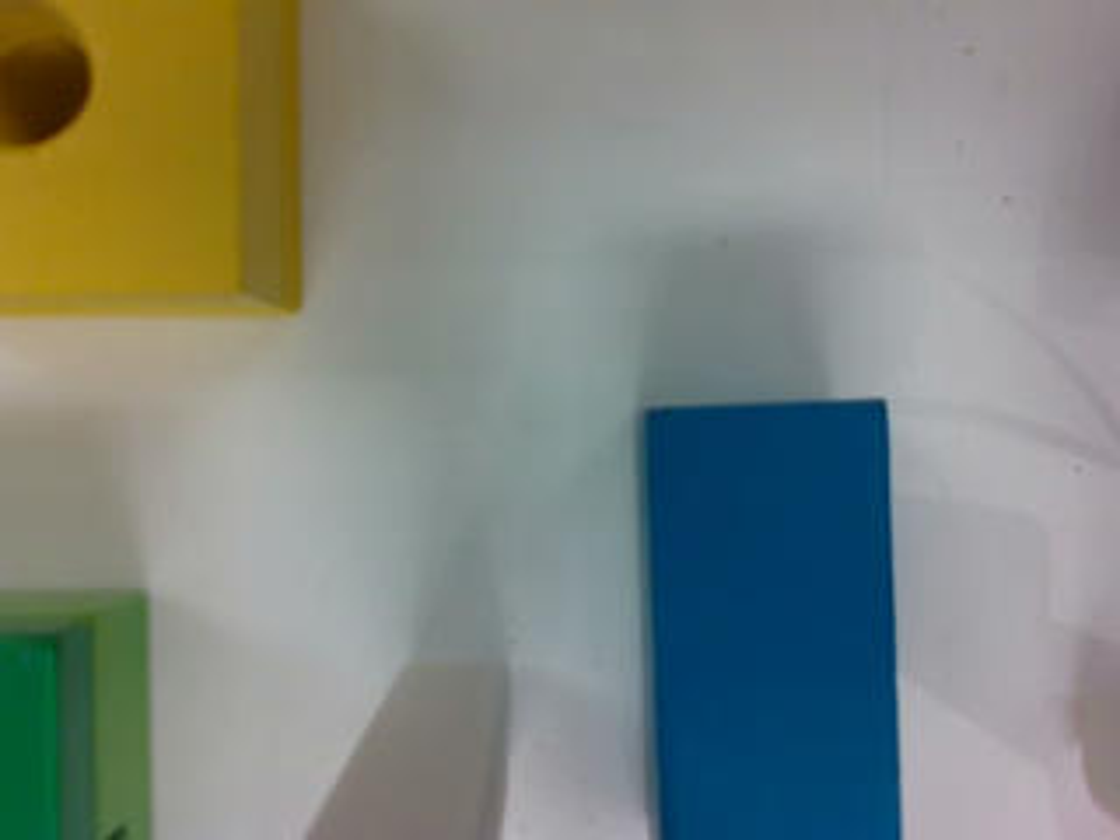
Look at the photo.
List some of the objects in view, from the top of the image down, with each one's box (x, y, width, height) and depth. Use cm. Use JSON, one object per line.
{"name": "yellow block with hole", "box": [0, 0, 301, 315], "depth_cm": 12.2}
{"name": "blue rectangular block", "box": [644, 402, 256, 438], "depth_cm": 12.4}
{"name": "green block", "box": [0, 592, 150, 248], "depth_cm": 12.7}

